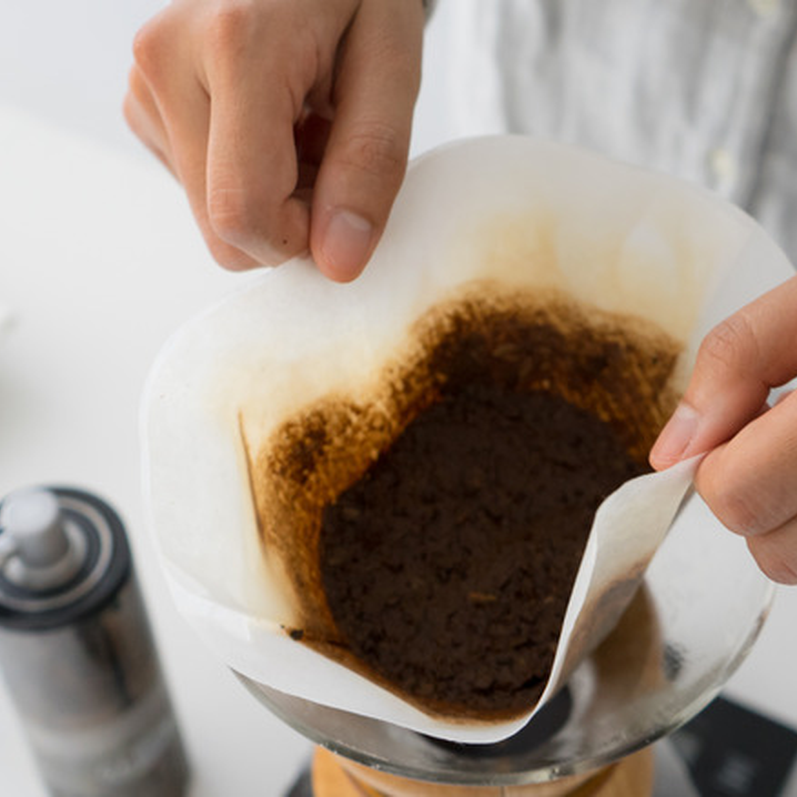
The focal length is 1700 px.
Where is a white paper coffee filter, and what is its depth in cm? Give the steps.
Position in the image: (366, 328)
Opposite edges: (164, 568), (694, 186)
Apparent span = √((694 - 164)² + (568 - 186)²) = 653 px
Actual span ≈ 12.5 cm
Distance from the camera = focal length · actual span / apparent span = 1700 · 12.5 / 653 = 32.5 cm
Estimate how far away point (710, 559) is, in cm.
33.1
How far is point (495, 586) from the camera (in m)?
0.321
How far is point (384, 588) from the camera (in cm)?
32.2
